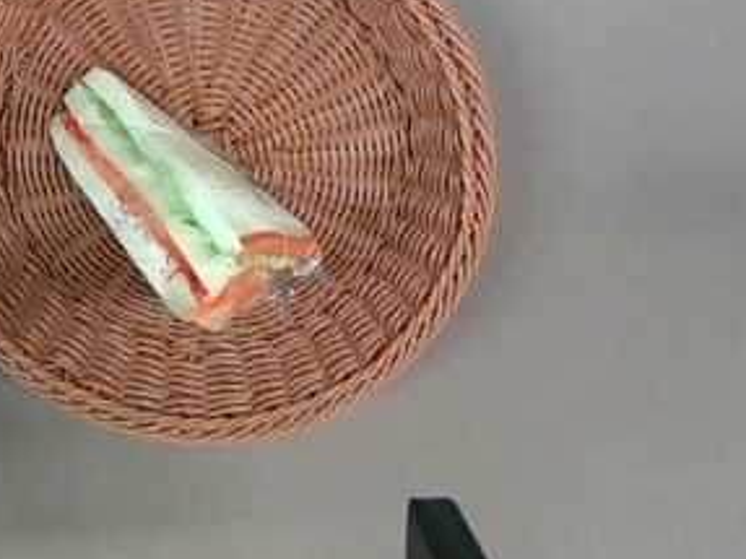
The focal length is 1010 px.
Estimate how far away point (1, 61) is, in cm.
52.5
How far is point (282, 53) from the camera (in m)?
0.53
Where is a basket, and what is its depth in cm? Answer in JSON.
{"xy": [243, 1], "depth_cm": 51.9}
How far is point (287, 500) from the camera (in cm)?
60.2
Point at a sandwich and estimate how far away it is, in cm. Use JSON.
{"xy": [214, 245], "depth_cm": 43.9}
